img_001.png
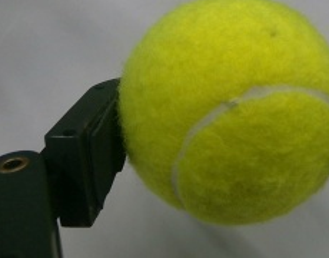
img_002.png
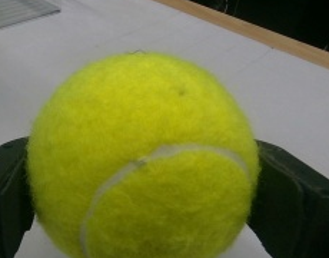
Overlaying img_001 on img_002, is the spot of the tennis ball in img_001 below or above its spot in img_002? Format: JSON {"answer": "above"}
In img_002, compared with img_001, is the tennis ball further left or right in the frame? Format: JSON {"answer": "left"}
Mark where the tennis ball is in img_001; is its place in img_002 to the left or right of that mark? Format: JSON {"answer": "left"}
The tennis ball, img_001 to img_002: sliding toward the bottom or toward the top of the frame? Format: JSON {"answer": "toward the bottom"}
